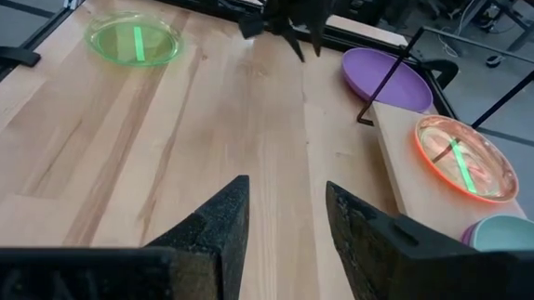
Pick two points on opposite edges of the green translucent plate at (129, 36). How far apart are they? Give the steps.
Real span ≈ 15.4 cm
Edge pixels: (85, 38), (180, 38)
Span in the image = 180 - 85 = 95 px
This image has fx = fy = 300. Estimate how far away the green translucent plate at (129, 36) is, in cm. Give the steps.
Distance from the camera = focal length × real span / span in the image = 300 × 15.4 / 95 = 48.6 cm
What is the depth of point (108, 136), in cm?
37.0
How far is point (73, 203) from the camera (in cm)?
30.5
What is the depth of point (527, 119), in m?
2.54
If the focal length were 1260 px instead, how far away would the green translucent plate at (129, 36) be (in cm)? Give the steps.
Distance from the camera = focal length × real span / span in the image = 1260 × 15.4 / 95 = 204.3 cm
